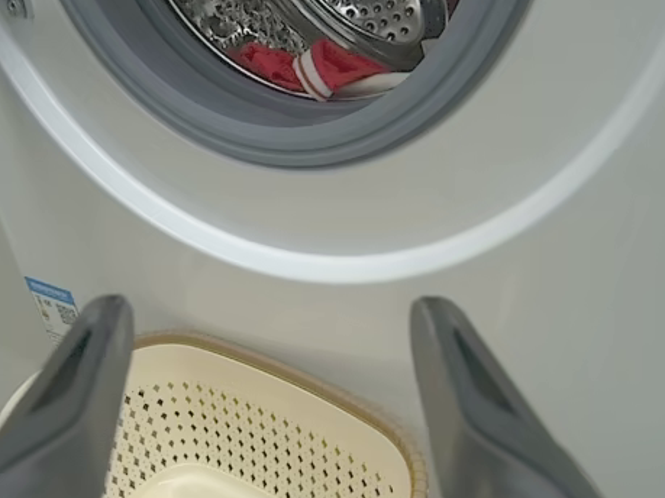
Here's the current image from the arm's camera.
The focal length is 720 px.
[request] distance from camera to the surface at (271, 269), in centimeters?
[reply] 51.0 centimeters
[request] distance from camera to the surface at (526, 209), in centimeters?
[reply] 41.8 centimeters
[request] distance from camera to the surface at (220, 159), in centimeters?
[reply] 50.0 centimeters
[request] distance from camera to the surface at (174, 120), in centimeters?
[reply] 49.5 centimeters
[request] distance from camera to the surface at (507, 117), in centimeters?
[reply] 40.3 centimeters
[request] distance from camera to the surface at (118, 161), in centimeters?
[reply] 54.0 centimeters
